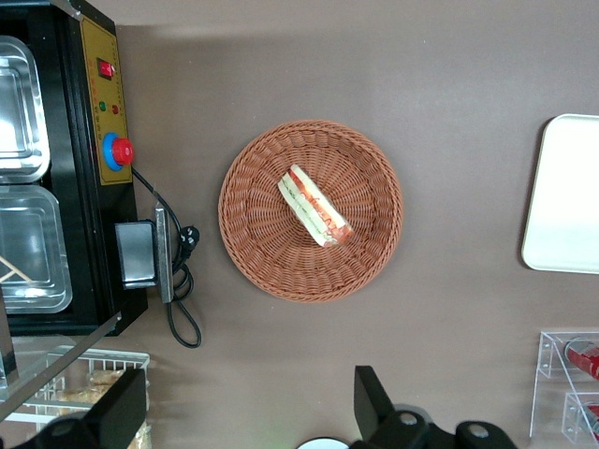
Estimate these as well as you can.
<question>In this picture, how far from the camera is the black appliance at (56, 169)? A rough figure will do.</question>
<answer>~493 millimeters.</answer>
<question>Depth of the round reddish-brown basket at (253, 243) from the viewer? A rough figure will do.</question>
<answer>~621 millimeters.</answer>
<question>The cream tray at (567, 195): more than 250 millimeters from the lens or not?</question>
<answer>Yes.</answer>
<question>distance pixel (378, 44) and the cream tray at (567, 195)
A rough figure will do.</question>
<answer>~409 millimeters.</answer>
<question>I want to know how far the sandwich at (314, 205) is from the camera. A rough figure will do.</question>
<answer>~570 millimeters.</answer>
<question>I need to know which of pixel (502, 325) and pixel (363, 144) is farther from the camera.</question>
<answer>Pixel (502, 325).</answer>
